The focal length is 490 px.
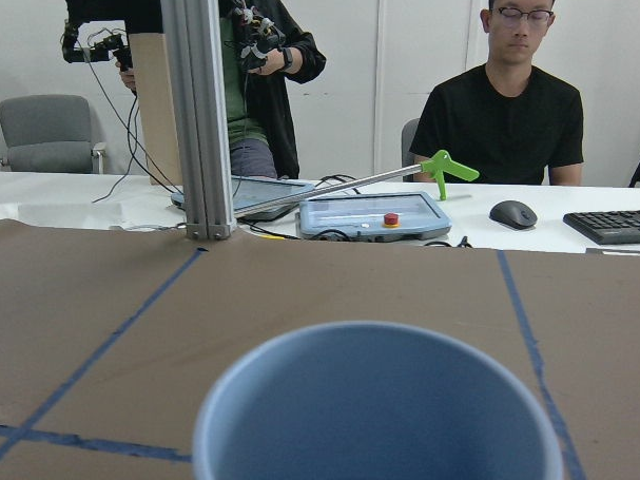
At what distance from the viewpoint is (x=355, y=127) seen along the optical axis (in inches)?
99.42

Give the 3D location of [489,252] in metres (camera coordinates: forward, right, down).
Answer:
(0.644, 0.224, 0.017)

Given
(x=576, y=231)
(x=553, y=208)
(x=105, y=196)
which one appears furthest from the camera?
(x=105, y=196)

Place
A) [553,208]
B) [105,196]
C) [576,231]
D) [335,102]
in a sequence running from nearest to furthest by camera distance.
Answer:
[576,231], [553,208], [105,196], [335,102]

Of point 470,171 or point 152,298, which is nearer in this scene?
point 152,298

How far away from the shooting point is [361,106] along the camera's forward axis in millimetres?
2483

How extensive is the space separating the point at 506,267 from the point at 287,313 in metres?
0.28

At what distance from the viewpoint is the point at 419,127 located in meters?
1.55

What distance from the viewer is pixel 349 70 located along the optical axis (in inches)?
95.70

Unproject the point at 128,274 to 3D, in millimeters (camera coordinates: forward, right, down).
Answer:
(603, -237, 43)

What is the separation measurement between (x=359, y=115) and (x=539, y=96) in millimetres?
1194

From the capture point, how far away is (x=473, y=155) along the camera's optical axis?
145.1 cm

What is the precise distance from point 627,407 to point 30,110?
2.93 m

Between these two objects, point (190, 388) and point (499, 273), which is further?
point (499, 273)

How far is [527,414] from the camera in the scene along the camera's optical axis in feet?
0.60

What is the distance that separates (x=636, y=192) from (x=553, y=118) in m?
0.33

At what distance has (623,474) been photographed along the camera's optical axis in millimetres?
316

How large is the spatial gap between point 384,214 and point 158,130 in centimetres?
68.6

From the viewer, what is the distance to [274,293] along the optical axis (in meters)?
0.55

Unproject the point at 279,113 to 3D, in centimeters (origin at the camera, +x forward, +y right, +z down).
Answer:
(172.1, -14.1, -44.6)

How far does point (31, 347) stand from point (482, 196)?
40.49 inches

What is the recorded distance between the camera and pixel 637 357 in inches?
16.98

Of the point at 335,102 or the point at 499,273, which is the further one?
the point at 335,102
